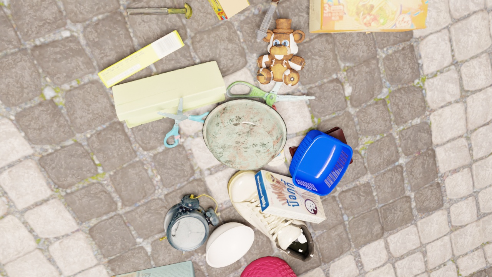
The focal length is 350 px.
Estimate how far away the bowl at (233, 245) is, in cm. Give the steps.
Endpoints: (206, 243), (253, 243)
True span ≈ 9.6 cm
Span in the image = 253 - 206 = 47 px
Distance from the camera = focal length · true span / span in the image = 350 · 9.6 / 47 = 71.5 cm
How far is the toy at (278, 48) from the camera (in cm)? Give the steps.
Endpoints: (286, 18), (286, 85)
True span ≈ 11.7 cm
Span in the image = 85 - 18 = 67 px
Distance from the camera = focal length · true span / span in the image = 350 · 11.7 / 67 = 61.1 cm
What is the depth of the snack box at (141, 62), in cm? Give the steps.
Endpoints: (101, 81), (180, 37)
True span ≈ 15.2 cm
Span in the image = √((180 - 101)² + (81 - 37)²) = 90 px
Distance from the camera = focal length · true span / span in the image = 350 · 15.2 / 90 = 59.1 cm
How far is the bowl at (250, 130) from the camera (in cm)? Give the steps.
Endpoints: (202, 134), (287, 134)
True span ≈ 15.4 cm
Span in the image = 287 - 202 = 85 px
Distance from the camera = focal length · true span / span in the image = 350 · 15.4 / 85 = 63.4 cm
